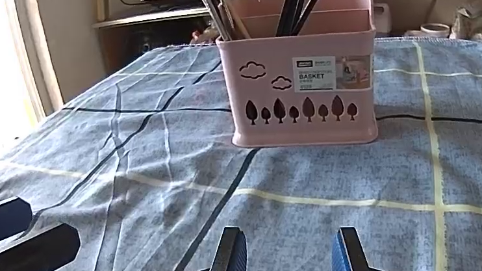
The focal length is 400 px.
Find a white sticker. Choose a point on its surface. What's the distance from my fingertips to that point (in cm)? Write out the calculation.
Where the fingertips would meet: at (289, 250), depth: about 12.9 cm
White sticker: at (315, 71), depth: about 36.2 cm
Ahead = object depth - fingertip depth = 36.2 - 12.9 = 23.3 cm
Right of the fingertips: about 2.6 cm
Down from the fingertips: about -9.9 cm
Straight-line distance = sqrt(ahead^2 + right^2 + down^2) = sqrt(23.3^2 + 2.6^2 + (-9.9)^2) = 25.4 cm
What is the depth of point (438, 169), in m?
0.323
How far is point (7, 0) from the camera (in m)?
1.234
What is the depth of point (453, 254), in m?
0.238
